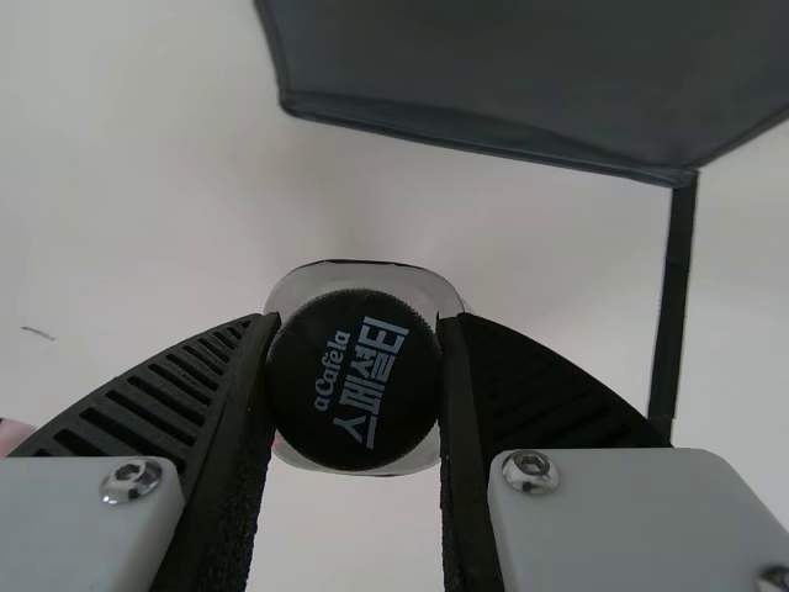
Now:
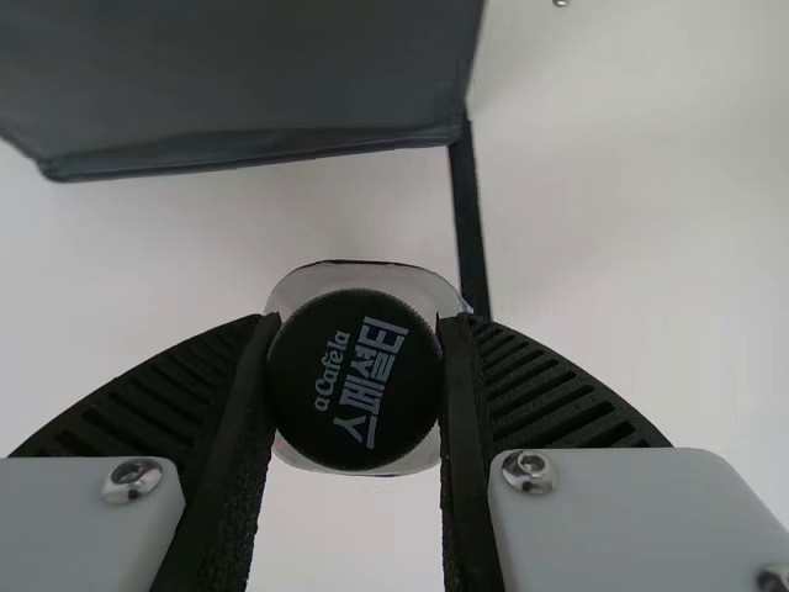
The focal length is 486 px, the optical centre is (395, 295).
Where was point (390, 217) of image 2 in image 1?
[605, 242]
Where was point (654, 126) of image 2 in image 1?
out of view
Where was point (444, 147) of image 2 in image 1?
[669, 189]
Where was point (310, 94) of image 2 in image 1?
[607, 108]
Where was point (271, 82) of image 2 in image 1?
[590, 87]
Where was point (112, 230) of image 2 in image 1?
[332, 177]
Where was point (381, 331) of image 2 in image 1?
moved
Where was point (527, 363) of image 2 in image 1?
on the gripper
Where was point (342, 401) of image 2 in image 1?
moved
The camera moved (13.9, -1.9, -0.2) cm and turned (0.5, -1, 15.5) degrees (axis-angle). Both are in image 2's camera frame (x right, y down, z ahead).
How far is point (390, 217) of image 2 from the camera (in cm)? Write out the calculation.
In image 1: (605, 242)
Lens distortion: small
With the camera's turn undone = (605, 242) rotated by (-0.5, 1, -15.5) degrees = (593, 190)
Parallax in x = 593 - 390 = 203 px
Pixels from centre = 593 - 395 = 198 px
Depth = (focal length * move right - pixels from centre * move ahead) / parallax = (486 * 13.9 - 198 * (-0.2)) / 203 = (6755.4 - (-39.6)) / 203 = 6795 / 203 = 33.5 cm
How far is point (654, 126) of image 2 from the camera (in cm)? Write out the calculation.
In image 1: out of view, so can't triangulate
Depth ~ 34.1 cm
